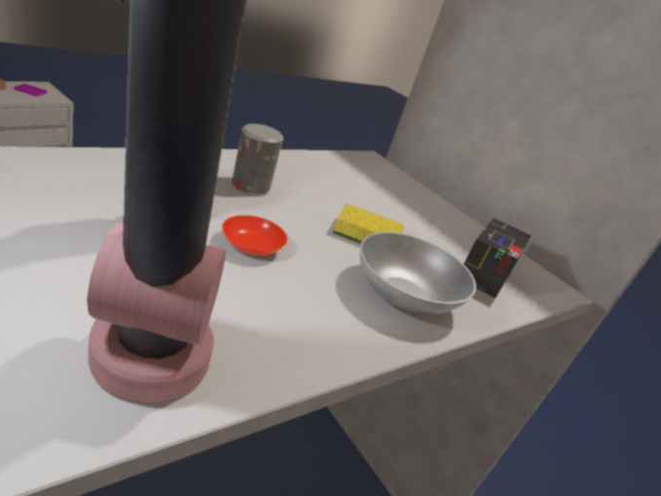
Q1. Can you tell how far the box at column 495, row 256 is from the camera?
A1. The distance between the camera and the box at column 495, row 256 comes out to 803 mm.

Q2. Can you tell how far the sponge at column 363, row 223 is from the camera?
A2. The distance between the camera and the sponge at column 363, row 223 comes out to 847 mm.

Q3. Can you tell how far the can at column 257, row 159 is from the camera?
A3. The distance between the camera and the can at column 257, row 159 comes out to 852 mm.

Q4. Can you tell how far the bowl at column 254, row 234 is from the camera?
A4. The distance between the camera and the bowl at column 254, row 234 comes out to 769 mm.

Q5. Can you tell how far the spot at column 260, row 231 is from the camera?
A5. The distance between the camera and the spot at column 260, row 231 comes out to 774 mm.

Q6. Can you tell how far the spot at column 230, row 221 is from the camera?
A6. The distance between the camera and the spot at column 230, row 221 comes out to 750 mm.

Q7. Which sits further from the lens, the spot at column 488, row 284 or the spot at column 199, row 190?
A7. Measured from the camera, the farther of the spot at column 199, row 190 and the spot at column 488, row 284 is the spot at column 488, row 284.

